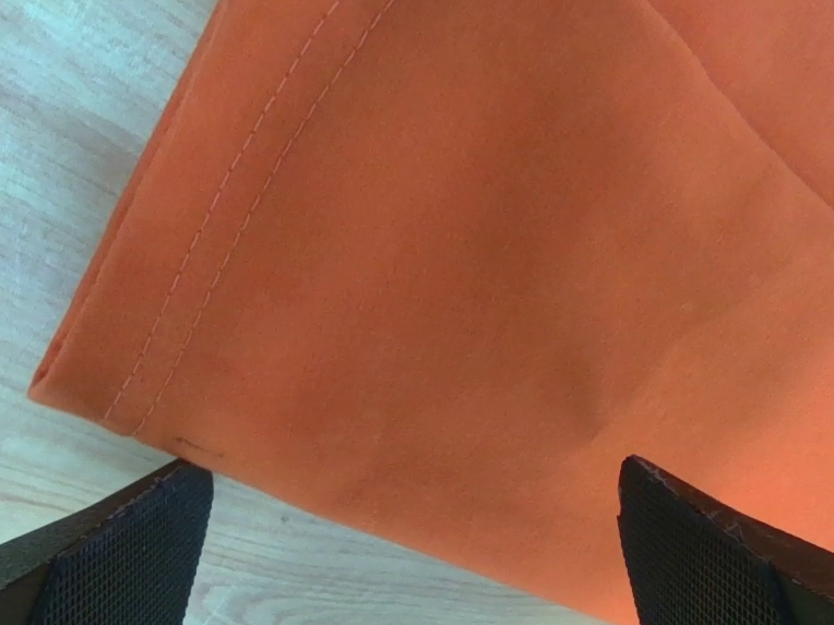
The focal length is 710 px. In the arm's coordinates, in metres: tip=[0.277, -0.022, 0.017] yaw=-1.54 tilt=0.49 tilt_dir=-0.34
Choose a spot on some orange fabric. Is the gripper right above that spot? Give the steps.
Orange fabric: at (561, 229)
Where the gripper would land: (404, 451)
Error right in the picture ≈ 0.033 m
Error up in the picture ≈ 0.049 m
Picture right, in the arm's axes = (cos(yaw), sin(yaw)) = (cos(-1.54), sin(-1.54)) = (0.031, -1.000)
Picture up, in the arm's axes = (-sin(yaw), cos(yaw)) = (1.000, 0.031)
Move = error right × picture right + error up × picture up = 0.033 × (0.031, -1.000) + 0.049 × (1.000, 0.031) = (0.050, -0.031) m
Target = tip + move = (0.277, -0.022) + (0.050, -0.031) = (0.327, -0.053) m
Length of the move = √(0.050² + (-0.031)²) = 0.059 m
Lined up (within 0.02 m)? 0.059 ≥ 0.02, so no
